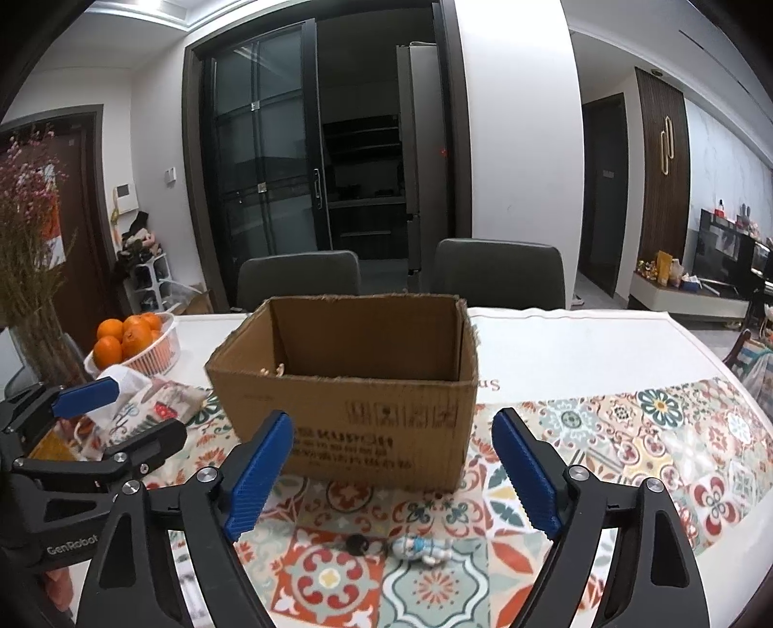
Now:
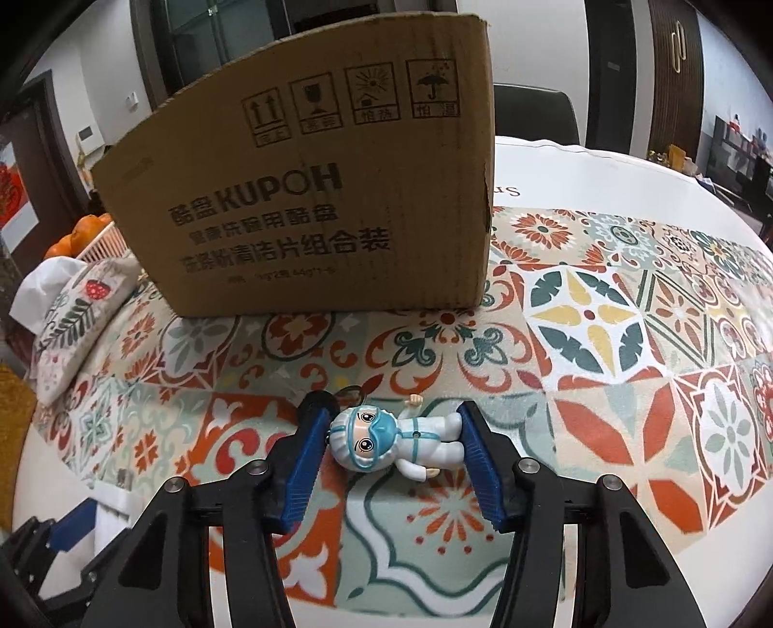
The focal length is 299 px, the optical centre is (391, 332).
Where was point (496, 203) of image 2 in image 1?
[480, 401]
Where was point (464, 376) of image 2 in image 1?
[444, 529]
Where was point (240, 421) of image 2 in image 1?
[318, 544]
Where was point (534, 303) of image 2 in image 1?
[490, 486]
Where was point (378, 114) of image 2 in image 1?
[415, 424]
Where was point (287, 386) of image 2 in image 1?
[347, 528]
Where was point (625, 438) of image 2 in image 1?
[530, 560]
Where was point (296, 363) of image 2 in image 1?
[351, 515]
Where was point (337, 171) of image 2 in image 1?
[391, 440]
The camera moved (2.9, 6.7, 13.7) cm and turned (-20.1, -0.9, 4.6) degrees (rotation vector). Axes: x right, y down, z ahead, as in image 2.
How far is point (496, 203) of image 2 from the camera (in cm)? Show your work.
Match in image 1: (480, 401)
Lens distortion: too large to triangulate
Depth ≈ 25.1 cm
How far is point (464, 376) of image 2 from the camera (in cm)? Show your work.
Match in image 1: (444, 529)
Lens distortion: too large to triangulate
Depth ≈ 14.1 cm
